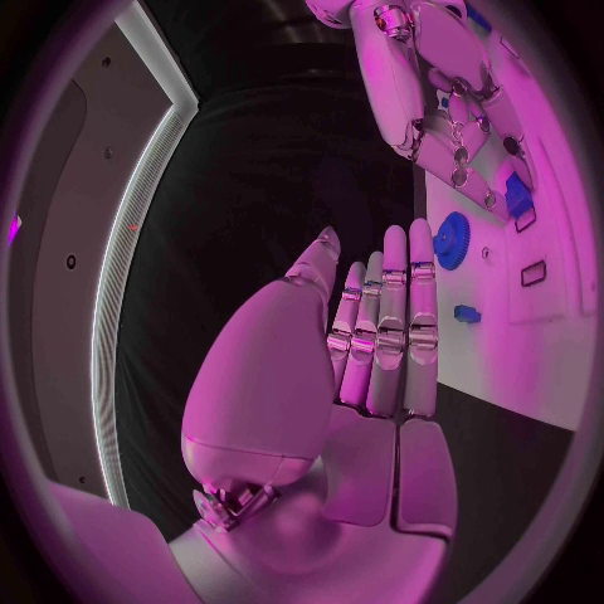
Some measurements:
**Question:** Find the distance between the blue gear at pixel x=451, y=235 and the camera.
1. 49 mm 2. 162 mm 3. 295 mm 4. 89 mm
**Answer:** 2

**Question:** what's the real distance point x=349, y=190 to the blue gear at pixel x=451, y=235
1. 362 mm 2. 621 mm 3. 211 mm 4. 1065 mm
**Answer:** 2

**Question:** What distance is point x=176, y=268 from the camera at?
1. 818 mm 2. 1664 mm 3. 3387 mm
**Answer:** 1

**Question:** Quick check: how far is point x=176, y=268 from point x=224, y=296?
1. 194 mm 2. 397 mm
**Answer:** 2

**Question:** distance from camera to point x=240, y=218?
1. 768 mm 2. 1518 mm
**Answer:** 1

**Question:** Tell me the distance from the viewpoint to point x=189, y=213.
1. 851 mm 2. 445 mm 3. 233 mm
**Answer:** 1

